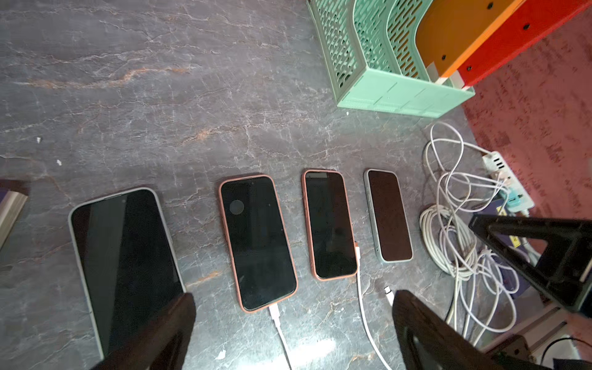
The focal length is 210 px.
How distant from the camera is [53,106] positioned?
8.98 inches

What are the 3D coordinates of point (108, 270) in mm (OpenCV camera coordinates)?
(-178, 79, 199)

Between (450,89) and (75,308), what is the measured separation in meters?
0.643

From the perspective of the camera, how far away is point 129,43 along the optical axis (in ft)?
0.931

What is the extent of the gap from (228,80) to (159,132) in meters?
0.132

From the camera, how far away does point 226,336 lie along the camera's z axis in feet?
0.737

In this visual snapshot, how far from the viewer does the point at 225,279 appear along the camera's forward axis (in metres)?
0.241

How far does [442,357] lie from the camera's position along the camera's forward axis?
65 mm

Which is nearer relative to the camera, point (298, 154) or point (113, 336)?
point (113, 336)

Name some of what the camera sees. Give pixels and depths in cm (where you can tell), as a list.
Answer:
- white charging cable [274, 315]
- loose connector [357, 253]: 31.6 cm

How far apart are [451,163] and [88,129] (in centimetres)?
67.6

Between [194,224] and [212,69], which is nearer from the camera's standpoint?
[194,224]

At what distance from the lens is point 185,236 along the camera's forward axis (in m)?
0.239

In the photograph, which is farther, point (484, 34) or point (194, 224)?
point (484, 34)

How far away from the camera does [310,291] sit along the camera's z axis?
27.7cm

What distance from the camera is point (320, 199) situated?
0.318 metres

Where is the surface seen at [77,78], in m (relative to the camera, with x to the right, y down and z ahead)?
(-0.257, -0.117, 0.246)

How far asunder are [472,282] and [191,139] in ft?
1.797
